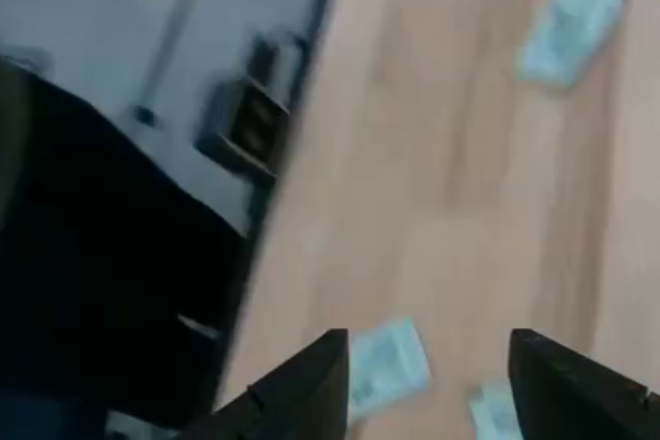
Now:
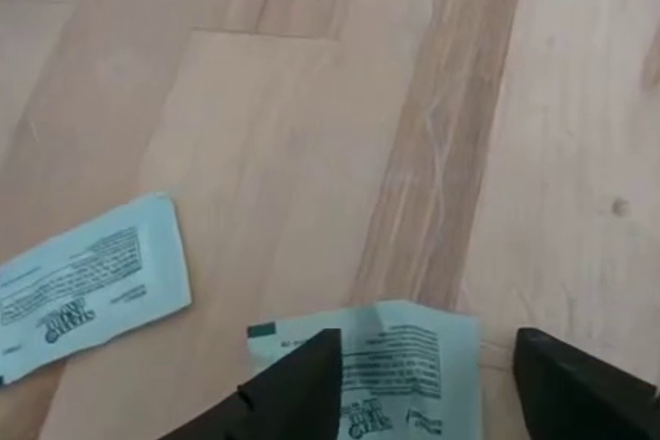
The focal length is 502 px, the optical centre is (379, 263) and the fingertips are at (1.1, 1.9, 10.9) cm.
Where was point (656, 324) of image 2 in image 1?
out of view
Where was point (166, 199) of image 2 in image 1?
[409, 319]
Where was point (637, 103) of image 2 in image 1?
out of view
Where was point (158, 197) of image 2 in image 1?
[404, 319]
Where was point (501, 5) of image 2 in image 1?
[602, 180]
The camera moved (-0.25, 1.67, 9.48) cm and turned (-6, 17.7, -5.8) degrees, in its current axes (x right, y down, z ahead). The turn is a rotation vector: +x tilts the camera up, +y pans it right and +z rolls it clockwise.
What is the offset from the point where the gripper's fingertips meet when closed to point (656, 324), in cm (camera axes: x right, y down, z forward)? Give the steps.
In image 1: out of view, so can't triangulate
Depth by eye ≈ 10.8 cm
Right of the camera = (x - centre x) × depth / focal length = (656 - 379) × 10.8 / 502 = 6.0 cm
Down from the camera = (y - centre y) × depth / focal length = (324 - 263) × 10.8 / 502 = 1.3 cm
From the fingertips = (right, down, depth) - fingertips = (6.0, 1.3, 10.8) - (1.1, 1.9, 10.9) = (4.9, -0.6, -0.1) cm
Is that point where the fingertips would close? maybe
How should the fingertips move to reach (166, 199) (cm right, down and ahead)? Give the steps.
In image 1: (409, 319)
Lens distortion: small
With the camera's turn undone = (409, 319) rotated by (6, -17.7, 5.8) degrees = (248, 262)
Disparity in x = 248 - 166 = 82 px
Pixels from centre = 248 - 379 = -131 px
Depth = (focal length × move right - pixels from centre × move ahead) / disparity = (502 × (-0.25) - (-131) × 9.48) / 82 = (-125.5 - (-1241.88)) / 82 = 1116.38 / 82 = 13.6 cm
Right of the camera = (x - centre x) × depth / focal length = (166 - 379) × 13.6 / 502 = -5.8 cm
Down from the camera = (y - centre y) × depth / focal length = (199 - 263) × 13.6 / 502 = -1.7 cm
From the fingertips = (right, down, depth) - fingertips = (-5.8, -1.7, 13.6) - (1.1, 1.9, 10.9) = (-6.9, -3.6, 2.7) cm
Is that point where the fingertips would close? no
